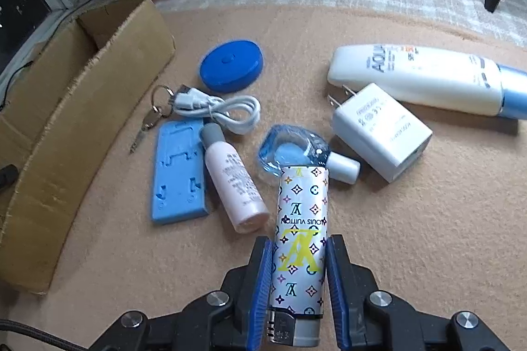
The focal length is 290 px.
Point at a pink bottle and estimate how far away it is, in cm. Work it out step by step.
Location: (234, 185)
Opposite edges: (214, 186), (246, 170)
Apparent size = √((246 - 214)² + (186 - 170)²) = 36 px
Physical size ≈ 2.0 cm
Depth = focal length · physical size / apparent size = 290 · 2.0 / 36 = 16.1 cm
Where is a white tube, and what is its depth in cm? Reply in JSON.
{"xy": [432, 78], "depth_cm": 15.5}
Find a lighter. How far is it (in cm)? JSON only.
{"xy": [300, 243], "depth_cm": 11.1}
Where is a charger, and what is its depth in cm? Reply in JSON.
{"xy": [383, 131], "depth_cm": 14.4}
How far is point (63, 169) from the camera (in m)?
0.152
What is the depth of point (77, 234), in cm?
16.9
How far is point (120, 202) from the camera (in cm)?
17.6
